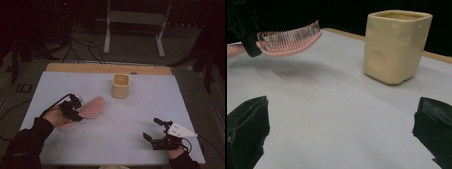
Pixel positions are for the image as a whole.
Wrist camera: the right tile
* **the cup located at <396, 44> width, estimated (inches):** 3.8
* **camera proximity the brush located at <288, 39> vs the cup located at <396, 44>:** cup
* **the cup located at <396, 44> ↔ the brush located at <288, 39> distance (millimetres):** 182
